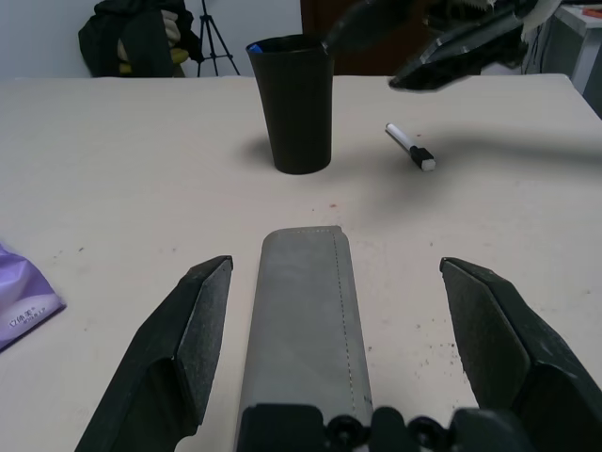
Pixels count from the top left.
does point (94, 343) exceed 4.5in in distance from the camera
Yes
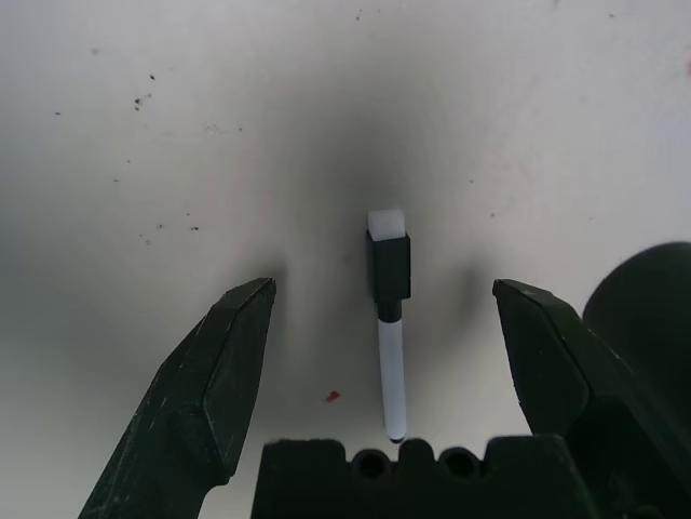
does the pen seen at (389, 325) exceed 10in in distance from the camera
No
